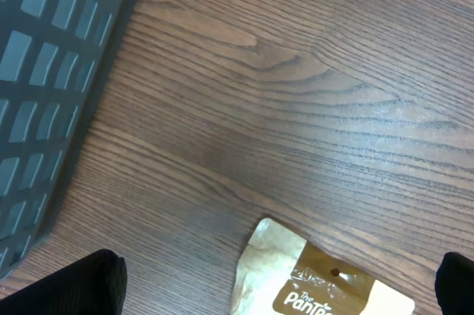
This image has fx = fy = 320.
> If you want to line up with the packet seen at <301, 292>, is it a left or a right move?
Right
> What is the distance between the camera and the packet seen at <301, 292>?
262 millimetres
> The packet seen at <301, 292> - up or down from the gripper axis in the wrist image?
Down
